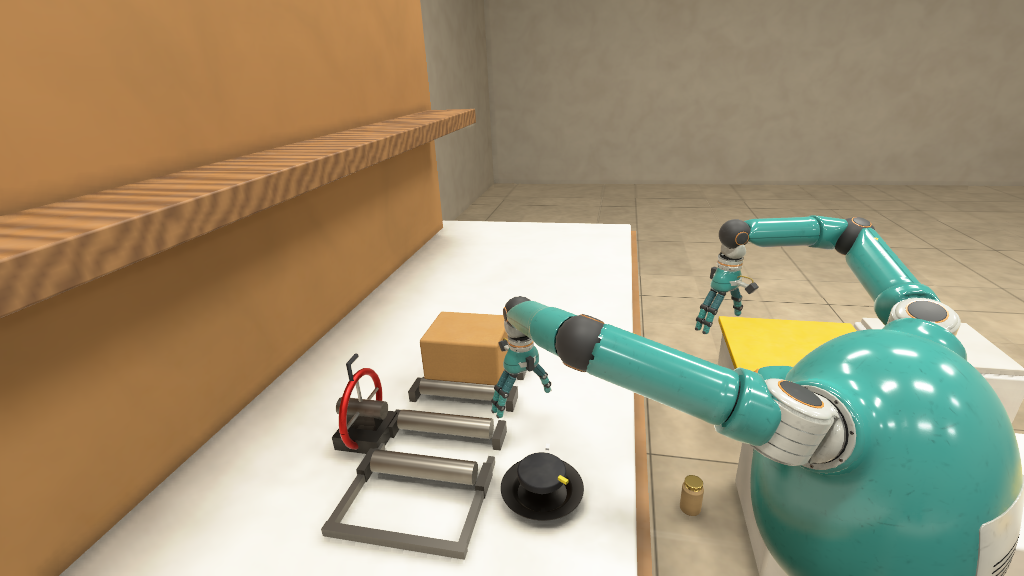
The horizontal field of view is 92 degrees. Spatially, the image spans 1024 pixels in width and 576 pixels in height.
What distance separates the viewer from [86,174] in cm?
97.0

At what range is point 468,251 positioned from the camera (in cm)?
254.2

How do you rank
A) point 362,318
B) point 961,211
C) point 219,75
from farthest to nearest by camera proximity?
point 961,211, point 362,318, point 219,75

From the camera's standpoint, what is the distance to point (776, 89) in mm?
6674

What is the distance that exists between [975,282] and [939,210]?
230.9cm

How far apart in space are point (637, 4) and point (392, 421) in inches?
275.73

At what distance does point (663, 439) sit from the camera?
2463 millimetres

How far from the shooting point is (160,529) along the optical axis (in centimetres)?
104.4

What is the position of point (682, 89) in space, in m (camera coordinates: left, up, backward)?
(-2.360, 2.747, -6.906)

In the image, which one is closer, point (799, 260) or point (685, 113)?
point (799, 260)

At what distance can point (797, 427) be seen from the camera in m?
0.70

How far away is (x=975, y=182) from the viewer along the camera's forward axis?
6636 mm

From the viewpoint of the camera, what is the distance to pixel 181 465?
1215mm

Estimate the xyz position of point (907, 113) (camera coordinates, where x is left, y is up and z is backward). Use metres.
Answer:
(-5.136, 2.266, -6.481)

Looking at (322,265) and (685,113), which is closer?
(322,265)

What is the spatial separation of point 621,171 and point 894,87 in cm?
353.7

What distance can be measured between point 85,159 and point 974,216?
741.8 centimetres

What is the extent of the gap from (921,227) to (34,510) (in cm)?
676.7

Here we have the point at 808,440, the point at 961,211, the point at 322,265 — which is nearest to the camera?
the point at 808,440

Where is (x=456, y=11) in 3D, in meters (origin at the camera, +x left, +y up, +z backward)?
(0.656, 3.269, -5.899)

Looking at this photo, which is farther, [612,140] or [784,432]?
[612,140]

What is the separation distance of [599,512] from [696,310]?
293.3 cm

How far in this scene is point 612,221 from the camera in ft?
19.17
